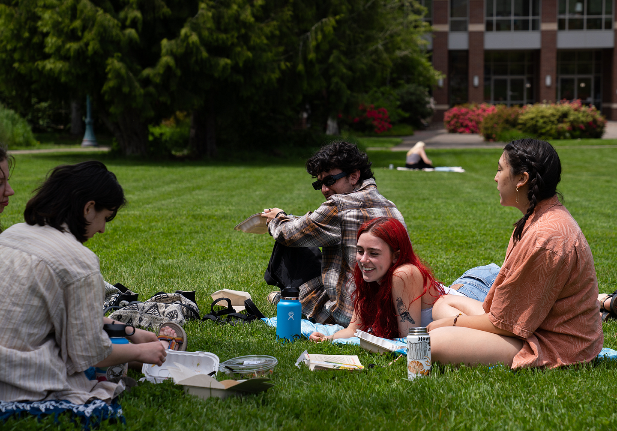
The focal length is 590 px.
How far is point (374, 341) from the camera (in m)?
3.854
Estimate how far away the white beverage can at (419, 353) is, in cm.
339.8
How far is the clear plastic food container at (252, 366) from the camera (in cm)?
344.3
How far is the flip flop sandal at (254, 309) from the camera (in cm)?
481.6
